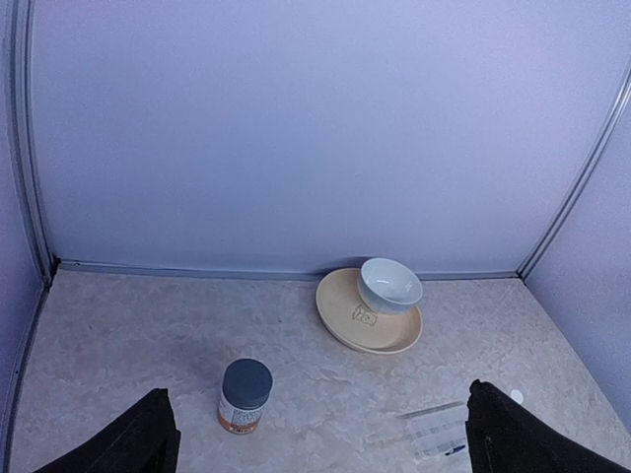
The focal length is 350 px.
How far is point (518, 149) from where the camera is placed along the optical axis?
0.64 meters

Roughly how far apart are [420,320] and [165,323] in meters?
0.43

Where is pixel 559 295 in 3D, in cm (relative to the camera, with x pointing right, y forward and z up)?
(69.4, 82.1, -16.6)

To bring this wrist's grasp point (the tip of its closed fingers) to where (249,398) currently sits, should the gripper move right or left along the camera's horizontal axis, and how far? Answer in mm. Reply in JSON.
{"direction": "left", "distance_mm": 69}

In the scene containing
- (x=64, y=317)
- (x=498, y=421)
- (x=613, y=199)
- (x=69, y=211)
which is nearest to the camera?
(x=498, y=421)

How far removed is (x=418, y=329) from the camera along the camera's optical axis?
1.915ft

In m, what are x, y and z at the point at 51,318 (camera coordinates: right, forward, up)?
(-0.400, 0.409, -0.123)

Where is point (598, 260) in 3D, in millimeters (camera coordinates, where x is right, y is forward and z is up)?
(743, 706, -62)

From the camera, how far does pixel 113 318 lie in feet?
1.49

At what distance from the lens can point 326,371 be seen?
499mm

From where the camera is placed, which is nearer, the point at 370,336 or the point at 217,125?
the point at 217,125

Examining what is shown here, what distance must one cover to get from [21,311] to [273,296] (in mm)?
437

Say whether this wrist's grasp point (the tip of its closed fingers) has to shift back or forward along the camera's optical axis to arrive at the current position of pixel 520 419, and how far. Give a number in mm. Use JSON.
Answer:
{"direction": "back", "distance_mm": 28}

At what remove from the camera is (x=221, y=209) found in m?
0.55

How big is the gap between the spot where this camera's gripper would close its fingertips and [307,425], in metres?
0.38

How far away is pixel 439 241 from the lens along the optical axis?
29.23 inches

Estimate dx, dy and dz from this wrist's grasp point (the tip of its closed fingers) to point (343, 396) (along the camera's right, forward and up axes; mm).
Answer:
(37, 374, -180)

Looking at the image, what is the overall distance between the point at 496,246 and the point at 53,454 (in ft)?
3.21

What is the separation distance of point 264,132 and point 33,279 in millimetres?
467

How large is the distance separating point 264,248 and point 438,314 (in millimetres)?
370

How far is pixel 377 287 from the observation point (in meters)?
0.64

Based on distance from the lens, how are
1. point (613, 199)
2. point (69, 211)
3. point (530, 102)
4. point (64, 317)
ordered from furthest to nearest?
1. point (613, 199)
2. point (530, 102)
3. point (69, 211)
4. point (64, 317)

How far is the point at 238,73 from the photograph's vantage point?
16.77 inches

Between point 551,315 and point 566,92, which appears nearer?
point 566,92

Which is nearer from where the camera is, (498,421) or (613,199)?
(498,421)

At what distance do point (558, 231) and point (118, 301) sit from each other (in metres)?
1.07

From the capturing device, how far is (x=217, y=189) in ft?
1.73
